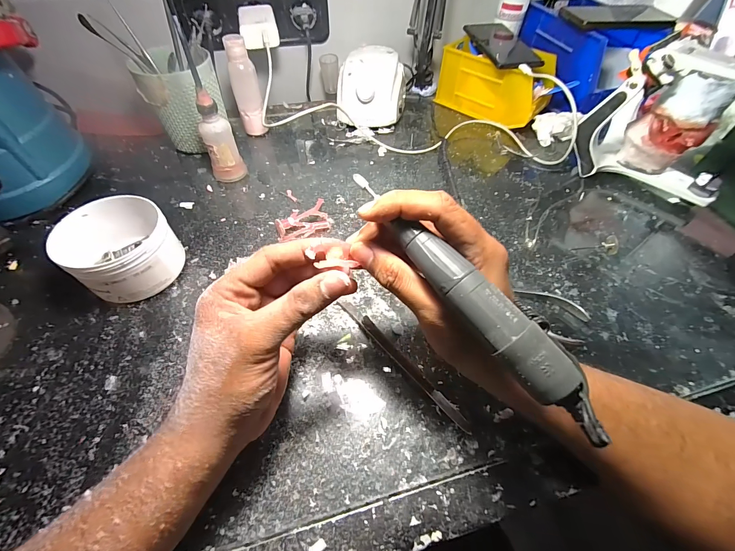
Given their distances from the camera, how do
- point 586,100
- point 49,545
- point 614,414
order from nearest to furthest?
1. point 49,545
2. point 614,414
3. point 586,100

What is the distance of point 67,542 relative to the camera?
0.503 feet

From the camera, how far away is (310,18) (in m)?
0.492

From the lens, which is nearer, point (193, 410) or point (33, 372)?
point (193, 410)

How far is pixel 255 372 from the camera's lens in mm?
179

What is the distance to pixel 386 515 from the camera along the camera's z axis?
22.1 cm

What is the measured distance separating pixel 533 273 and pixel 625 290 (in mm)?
95

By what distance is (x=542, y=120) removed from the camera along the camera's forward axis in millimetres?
508

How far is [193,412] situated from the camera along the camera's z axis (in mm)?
177

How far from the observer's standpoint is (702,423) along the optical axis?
202 millimetres

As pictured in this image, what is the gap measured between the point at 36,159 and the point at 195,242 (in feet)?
0.671

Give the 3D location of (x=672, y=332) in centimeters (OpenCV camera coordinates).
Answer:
(30.1, 5.6, 31.1)

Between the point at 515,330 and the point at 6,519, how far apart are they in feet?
1.159

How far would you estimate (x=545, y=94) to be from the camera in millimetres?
504

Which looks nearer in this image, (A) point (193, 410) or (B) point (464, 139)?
(A) point (193, 410)

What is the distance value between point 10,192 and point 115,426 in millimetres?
311

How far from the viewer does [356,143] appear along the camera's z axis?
0.494 meters

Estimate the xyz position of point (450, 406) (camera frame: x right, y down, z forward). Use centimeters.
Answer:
(6.9, 10.8, 26.0)

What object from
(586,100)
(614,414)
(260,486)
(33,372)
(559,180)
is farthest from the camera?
(586,100)

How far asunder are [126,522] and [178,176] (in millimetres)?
408

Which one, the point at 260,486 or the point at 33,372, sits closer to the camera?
the point at 260,486

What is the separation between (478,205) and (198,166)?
0.392m

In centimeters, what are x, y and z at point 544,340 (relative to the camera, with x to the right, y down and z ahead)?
(8.8, 3.2, 15.7)
